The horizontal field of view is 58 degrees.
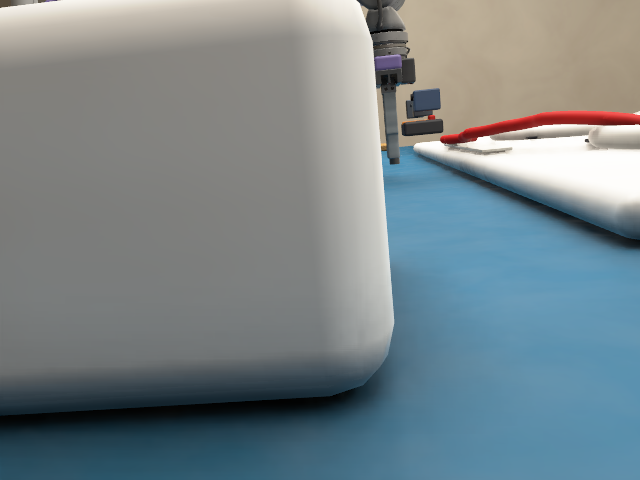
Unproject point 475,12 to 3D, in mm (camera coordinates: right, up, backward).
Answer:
(843, 1234, -3139)

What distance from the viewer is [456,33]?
3.166 meters

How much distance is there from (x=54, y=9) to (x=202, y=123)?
50 millimetres

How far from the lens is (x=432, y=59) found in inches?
125.98

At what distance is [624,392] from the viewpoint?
0.515ft

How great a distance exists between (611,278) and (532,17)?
3271 mm

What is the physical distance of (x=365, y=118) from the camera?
0.150m

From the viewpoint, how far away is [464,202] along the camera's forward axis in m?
0.553

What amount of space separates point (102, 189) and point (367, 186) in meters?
0.069

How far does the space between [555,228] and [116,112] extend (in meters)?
0.320

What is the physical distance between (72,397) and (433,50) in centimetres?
329.1

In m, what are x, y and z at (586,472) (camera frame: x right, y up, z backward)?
(0.057, -0.050, -0.124)

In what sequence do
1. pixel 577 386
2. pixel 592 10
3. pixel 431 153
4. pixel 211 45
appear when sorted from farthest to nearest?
pixel 592 10, pixel 431 153, pixel 577 386, pixel 211 45

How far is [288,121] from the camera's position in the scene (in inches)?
5.62

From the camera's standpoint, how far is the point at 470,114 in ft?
10.628

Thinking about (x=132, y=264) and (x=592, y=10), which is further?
(x=592, y=10)

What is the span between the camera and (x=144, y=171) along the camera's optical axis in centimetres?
14.8

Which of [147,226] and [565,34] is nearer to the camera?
[147,226]

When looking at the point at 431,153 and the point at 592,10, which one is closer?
the point at 431,153

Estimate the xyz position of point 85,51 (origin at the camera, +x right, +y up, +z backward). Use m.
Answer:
(-0.058, 0.047, -0.144)

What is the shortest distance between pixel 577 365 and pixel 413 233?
0.247m

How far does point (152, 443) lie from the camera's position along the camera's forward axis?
15.5 cm

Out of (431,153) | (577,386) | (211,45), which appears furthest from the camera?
(431,153)
